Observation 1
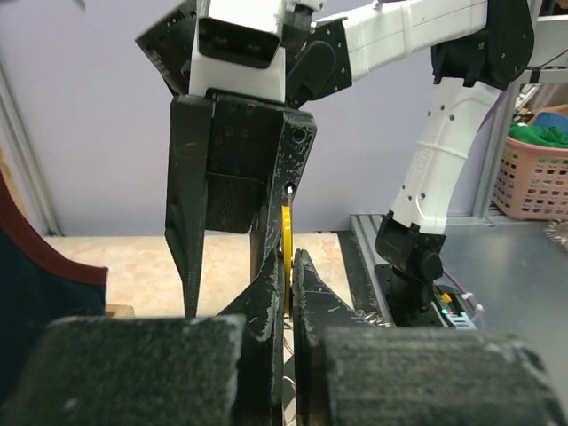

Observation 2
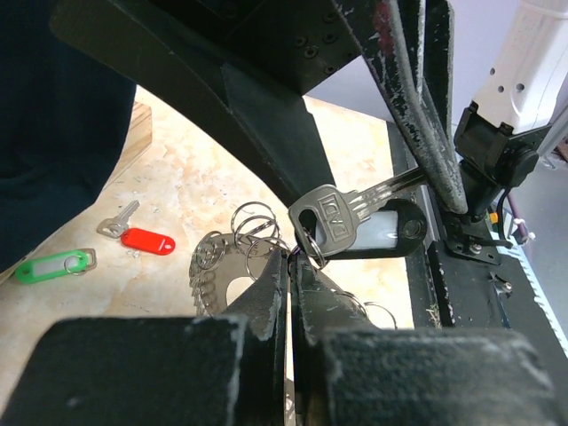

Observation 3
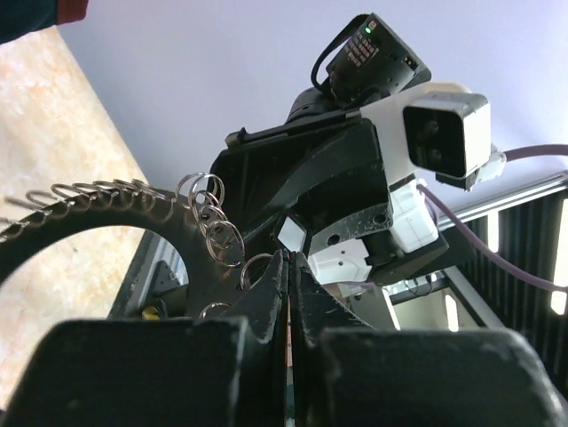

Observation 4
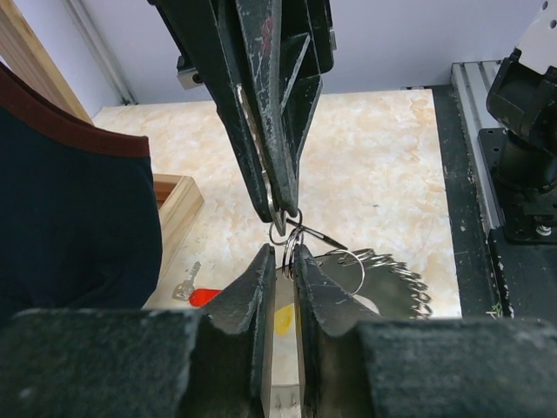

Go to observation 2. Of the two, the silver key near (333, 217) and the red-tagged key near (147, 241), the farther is the red-tagged key.
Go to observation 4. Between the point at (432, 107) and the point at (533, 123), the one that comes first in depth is the point at (533, 123).
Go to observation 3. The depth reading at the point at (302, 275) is 4 inches.
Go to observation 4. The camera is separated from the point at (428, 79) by 26 inches.
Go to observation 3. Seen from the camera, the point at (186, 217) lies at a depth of 7 inches.
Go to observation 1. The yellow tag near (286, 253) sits 5 inches from the camera.
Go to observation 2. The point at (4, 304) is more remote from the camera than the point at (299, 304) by 6 inches.
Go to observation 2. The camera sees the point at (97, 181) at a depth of 10 inches.
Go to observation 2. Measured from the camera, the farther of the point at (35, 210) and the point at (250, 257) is the point at (35, 210).
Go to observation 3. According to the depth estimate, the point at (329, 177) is 8 inches from the camera.
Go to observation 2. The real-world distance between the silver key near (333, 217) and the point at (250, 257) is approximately 3 inches.
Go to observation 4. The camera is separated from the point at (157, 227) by 13 inches.
